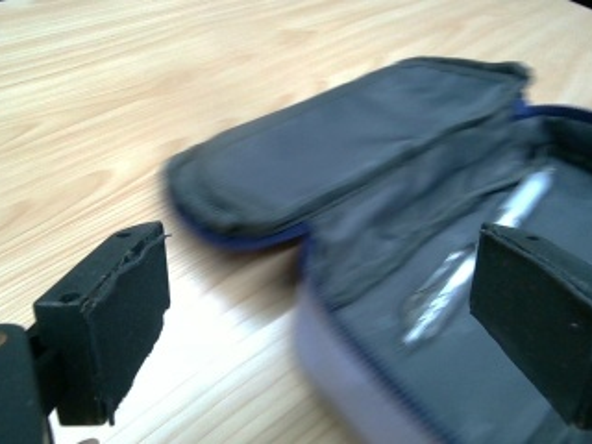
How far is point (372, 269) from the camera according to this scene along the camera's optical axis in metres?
0.19

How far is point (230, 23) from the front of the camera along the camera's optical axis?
0.34 metres

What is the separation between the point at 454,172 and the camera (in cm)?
22.4

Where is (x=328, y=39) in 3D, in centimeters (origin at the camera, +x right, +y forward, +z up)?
(2.7, 34.3, 15.5)

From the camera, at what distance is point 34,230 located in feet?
0.63

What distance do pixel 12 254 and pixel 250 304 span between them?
0.12 meters

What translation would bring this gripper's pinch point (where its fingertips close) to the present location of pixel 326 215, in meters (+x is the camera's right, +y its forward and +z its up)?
(0.009, 0.066, 0.010)

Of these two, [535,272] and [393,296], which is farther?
[393,296]

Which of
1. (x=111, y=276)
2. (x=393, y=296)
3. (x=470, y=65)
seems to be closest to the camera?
(x=111, y=276)

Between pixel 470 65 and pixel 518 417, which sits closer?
pixel 518 417

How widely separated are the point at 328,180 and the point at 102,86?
0.609 feet

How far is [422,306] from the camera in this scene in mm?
184

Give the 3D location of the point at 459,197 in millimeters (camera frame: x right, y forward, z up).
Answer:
(90, 224, 14)

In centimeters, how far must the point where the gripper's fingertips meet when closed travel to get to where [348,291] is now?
7.8

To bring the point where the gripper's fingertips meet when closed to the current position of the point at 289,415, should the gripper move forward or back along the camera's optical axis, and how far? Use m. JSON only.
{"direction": "forward", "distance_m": 0.040}

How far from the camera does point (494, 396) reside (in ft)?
0.53

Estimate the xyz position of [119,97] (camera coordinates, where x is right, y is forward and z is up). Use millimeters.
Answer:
(-119, 264, 84)

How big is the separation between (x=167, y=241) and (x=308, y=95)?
0.15 metres

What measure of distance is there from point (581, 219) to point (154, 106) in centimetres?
26.4

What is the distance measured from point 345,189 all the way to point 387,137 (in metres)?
0.05

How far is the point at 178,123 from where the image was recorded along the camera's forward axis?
0.25 meters

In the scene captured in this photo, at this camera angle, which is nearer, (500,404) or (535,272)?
(535,272)

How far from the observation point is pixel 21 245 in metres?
0.19

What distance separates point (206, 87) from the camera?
0.921 feet

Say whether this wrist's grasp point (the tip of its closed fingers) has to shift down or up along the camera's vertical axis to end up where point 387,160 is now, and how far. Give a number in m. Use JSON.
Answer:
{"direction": "up", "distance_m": 0.038}

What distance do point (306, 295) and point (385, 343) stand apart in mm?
44

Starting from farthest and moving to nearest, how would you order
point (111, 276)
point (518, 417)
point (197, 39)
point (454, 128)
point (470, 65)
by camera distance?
point (197, 39)
point (470, 65)
point (454, 128)
point (518, 417)
point (111, 276)
